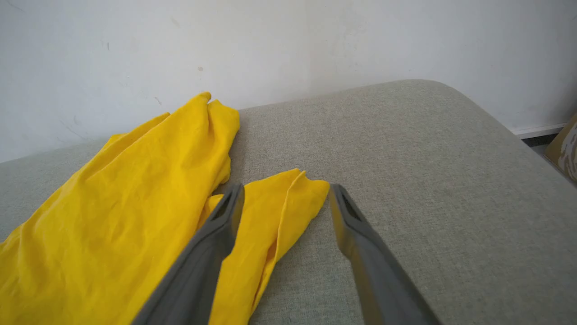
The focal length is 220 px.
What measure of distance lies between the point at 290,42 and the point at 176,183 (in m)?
0.33

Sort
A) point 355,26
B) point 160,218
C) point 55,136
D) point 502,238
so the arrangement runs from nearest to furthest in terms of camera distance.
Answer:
point 502,238, point 160,218, point 355,26, point 55,136

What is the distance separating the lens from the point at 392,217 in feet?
0.63

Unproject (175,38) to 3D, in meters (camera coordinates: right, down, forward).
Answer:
(-0.205, -0.228, 0.407)

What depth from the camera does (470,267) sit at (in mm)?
158

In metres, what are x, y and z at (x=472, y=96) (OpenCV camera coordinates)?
(0.435, -0.151, 0.502)

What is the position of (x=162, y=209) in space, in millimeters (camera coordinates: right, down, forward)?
(-123, 48, 220)

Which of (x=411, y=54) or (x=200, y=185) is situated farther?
(x=411, y=54)

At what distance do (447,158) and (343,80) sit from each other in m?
0.30

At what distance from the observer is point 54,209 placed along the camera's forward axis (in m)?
0.22

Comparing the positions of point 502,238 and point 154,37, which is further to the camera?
point 154,37

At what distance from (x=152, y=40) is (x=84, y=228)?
35.7 centimetres

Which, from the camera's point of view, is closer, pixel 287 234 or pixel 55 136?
pixel 287 234

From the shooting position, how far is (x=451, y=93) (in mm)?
338

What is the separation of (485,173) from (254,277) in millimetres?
240

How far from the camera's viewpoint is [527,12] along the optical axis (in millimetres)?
381

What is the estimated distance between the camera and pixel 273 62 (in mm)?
444

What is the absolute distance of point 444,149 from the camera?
0.799ft

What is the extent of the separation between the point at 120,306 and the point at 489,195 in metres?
0.33

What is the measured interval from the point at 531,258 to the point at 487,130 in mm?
166

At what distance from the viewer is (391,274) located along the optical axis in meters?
0.06

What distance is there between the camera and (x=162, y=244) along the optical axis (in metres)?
0.20

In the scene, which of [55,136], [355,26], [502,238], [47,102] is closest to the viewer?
[502,238]
